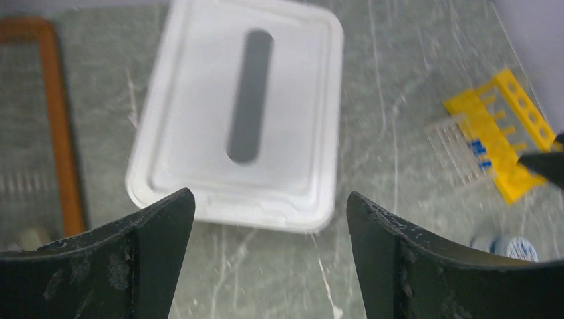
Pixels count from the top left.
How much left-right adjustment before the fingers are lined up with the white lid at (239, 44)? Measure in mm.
45 millimeters left

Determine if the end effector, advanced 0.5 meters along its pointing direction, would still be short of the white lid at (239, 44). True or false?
false

